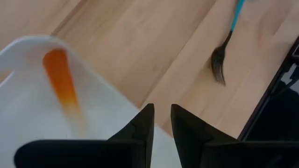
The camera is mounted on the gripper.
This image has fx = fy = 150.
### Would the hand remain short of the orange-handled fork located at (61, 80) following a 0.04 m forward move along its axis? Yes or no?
Yes.

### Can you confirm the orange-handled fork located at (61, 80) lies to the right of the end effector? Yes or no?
No.

